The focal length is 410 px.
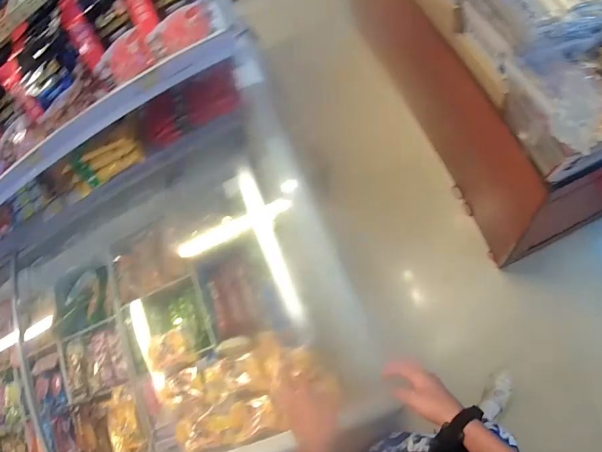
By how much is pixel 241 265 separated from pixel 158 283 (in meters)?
0.290

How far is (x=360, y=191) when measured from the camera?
82.93 inches

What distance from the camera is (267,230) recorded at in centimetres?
83.1

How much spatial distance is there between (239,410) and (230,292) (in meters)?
0.334

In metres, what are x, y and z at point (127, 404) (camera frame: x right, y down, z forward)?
(-0.485, 0.474, 0.974)

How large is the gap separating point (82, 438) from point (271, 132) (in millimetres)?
997

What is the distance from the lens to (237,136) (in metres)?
0.974

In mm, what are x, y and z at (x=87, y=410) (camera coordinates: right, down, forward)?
(-606, 498, 949)

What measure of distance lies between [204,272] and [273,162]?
1.183 ft

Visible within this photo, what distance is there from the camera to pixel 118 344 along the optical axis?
1.091 metres

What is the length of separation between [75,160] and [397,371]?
0.937 meters

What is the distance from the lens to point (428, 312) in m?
1.923

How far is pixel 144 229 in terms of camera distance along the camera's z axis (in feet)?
3.738

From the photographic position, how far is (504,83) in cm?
88.9

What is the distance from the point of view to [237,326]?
98.2 centimetres

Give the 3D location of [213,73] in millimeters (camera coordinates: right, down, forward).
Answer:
(-220, -365, 938)

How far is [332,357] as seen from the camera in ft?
2.442
